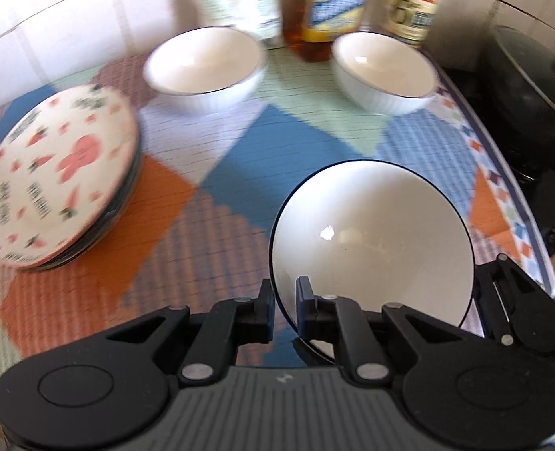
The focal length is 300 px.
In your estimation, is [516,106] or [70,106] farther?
[516,106]

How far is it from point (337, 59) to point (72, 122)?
11.40 inches

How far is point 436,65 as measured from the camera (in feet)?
1.20

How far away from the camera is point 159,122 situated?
0.29 m

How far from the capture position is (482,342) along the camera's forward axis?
0.204ft

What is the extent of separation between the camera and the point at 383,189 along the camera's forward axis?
0.17 metres

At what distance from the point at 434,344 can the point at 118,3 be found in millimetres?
429

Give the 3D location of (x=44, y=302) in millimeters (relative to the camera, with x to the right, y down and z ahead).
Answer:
(-219, 74, 210)

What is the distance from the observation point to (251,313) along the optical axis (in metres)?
0.10

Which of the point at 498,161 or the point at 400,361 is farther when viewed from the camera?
the point at 498,161

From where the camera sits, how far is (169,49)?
10.39 inches

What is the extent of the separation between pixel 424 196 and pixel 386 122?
178mm

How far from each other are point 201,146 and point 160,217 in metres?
0.08

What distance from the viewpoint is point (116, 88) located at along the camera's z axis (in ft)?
1.01

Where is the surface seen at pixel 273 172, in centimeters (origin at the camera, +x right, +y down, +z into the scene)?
(-0.4, -4.8, 27.0)

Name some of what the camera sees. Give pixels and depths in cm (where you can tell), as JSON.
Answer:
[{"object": "patchwork-patterned tabletop", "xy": [208, 192], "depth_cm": 25.9}, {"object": "dark lidded pot", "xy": [539, 101]}, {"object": "white bowl", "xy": [375, 241], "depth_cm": 17.6}]

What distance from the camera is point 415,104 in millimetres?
251
